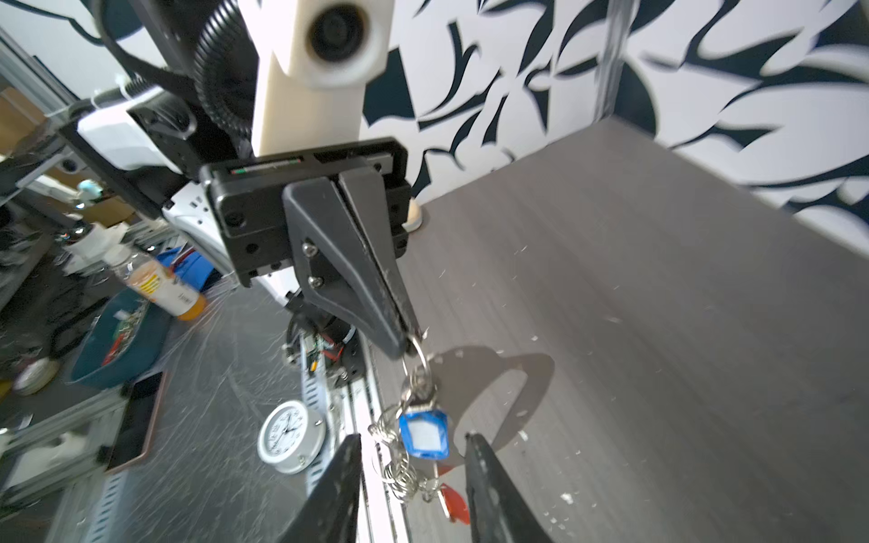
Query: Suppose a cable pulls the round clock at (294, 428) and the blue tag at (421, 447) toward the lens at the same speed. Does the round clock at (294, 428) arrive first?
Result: no
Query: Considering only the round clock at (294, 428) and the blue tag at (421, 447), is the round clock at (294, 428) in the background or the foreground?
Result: the background
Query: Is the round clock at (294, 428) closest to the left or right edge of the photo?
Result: left
